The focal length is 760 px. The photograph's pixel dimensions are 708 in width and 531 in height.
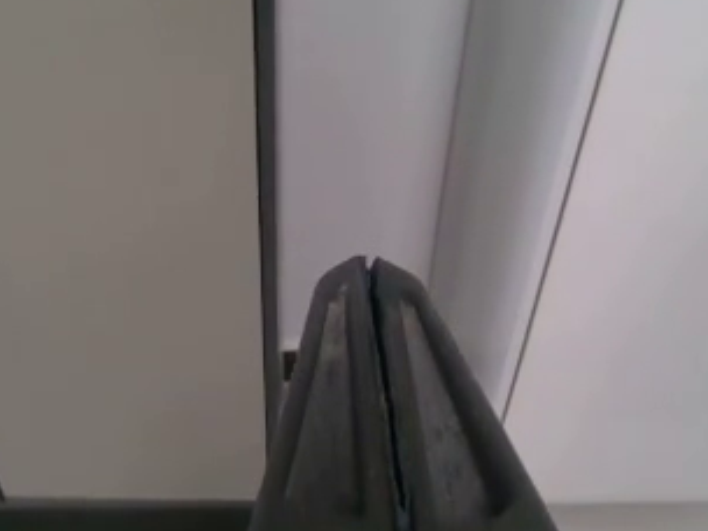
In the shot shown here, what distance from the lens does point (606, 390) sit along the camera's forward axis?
0.412 meters

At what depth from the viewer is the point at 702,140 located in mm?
321

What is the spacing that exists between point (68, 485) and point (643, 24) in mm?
380

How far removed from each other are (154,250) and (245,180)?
0.177 feet

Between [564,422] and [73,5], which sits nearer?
[73,5]

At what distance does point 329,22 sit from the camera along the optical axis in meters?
0.466

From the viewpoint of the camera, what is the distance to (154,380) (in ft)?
1.259

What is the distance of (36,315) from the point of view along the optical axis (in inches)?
13.80

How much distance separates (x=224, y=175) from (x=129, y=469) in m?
0.209

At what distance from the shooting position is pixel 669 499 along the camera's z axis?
19.04 inches

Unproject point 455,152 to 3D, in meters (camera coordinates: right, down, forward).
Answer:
(0.063, -0.071, 0.493)

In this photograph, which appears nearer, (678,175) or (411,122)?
(678,175)

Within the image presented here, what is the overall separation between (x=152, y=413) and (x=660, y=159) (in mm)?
275

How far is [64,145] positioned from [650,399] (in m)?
0.326

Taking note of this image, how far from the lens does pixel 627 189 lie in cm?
33.3

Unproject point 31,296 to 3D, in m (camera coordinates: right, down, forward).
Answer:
(-0.149, 0.015, 0.343)

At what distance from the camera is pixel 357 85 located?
1.621 ft

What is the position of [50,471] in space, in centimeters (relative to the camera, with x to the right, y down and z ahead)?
(-17.7, 12.0, 42.5)

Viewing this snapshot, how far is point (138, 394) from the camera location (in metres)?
0.389

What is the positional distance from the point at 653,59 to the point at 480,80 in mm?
146

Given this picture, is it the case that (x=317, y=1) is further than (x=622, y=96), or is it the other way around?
(x=317, y=1)
